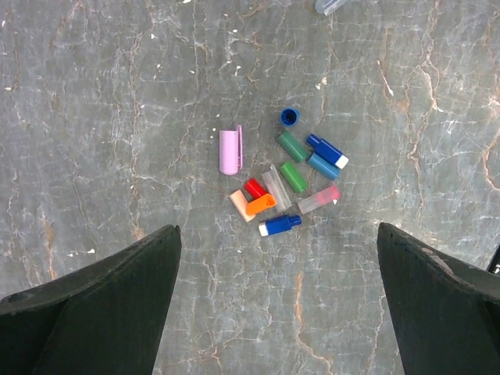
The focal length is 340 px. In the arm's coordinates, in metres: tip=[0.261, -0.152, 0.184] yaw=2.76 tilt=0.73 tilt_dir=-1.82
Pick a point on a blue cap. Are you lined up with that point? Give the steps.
Blue cap: at (316, 162)
Where the gripper would land if lowered vertically: (300, 180)
Offset right in the image ≈ 0.015 m
Offset up in the image ≈ 0.017 m
Image right, in the arm's axes = (cos(yaw), sin(yaw)) = (cos(2.76), sin(2.76)) = (-0.928, 0.372)
Image up, in the arm's axes = (-sin(yaw), cos(yaw)) = (-0.372, -0.928)
Move = offset right * image right + offset up * image up = 0.015 * (-0.928, 0.372) + 0.017 * (-0.372, -0.928) = (-0.020, -0.010) m
Goal = tip + move = (0.261, -0.152) + (-0.020, -0.010) = (0.241, -0.162) m
Length of the move = sqrt((-0.020)^2 + (-0.010)^2) = 0.022 m
Lined up (within 0.02 m)? 0.022 >= 0.02, so no
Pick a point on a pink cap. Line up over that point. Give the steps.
Pink cap: at (229, 136)
Where the gripper would land if lowered vertically: (300, 180)
Offset right in the image ≈ -0.061 m
Offset up in the image ≈ 0.040 m
Image right, in the arm's axes = (cos(yaw), sin(yaw)) = (cos(2.76), sin(2.76)) = (-0.928, 0.372)
Image up, in the arm's axes = (-sin(yaw), cos(yaw)) = (-0.372, -0.928)
Move = offset right * image right + offset up * image up = -0.061 * (-0.928, 0.372) + 0.040 * (-0.372, -0.928) = (0.042, -0.060) m
Goal = tip + move = (0.261, -0.152) + (0.042, -0.060) = (0.303, -0.212) m
Length of the move = sqrt(0.042^2 + (-0.060)^2) = 0.073 m
Lined up before moving (within 0.02 m)? 0.073 >= 0.02, so no
